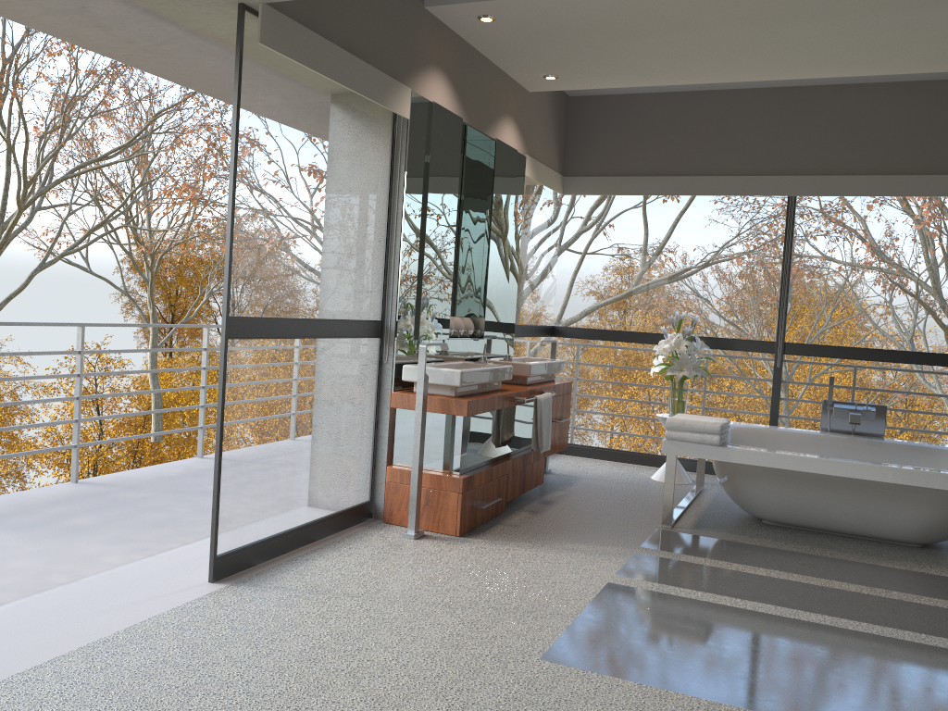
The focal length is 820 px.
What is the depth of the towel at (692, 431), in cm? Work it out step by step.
Edge pixels: (662, 423), (729, 431)
Physical span ≈ 39.3 cm
Apparent span = √((729 - 662)² + (431 - 423)²) = 67 px
Depth = focal length · physical span / apparent span = 820 · 39.3 / 67 = 481.0 cm
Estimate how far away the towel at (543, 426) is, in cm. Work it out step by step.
Edge pixels: (544, 393), (541, 452)
Physical span ≈ 37.0 cm
Apparent span = √((544 - 541)² + (452 - 393)²) = 59 px
Depth = focal length · physical span / apparent span = 820 · 37.0 / 59 = 514.2 cm
